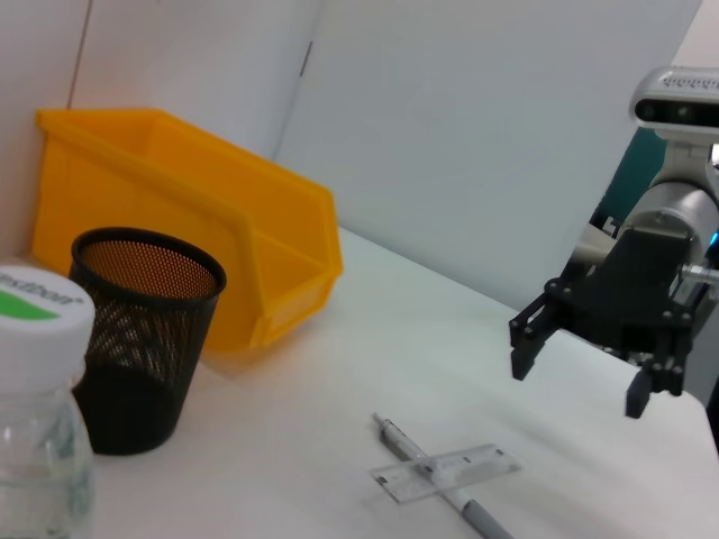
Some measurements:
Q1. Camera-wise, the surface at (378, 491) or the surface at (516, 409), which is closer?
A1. the surface at (378, 491)

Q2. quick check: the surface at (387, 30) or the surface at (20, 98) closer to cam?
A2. the surface at (20, 98)

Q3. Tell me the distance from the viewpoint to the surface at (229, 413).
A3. 44.9 centimeters

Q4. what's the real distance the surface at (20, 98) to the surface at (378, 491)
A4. 35.5 centimeters

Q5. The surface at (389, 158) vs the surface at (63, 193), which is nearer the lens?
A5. the surface at (63, 193)

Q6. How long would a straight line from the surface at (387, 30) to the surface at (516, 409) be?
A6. 47.9 centimeters

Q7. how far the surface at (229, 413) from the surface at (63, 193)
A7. 20.6 centimeters

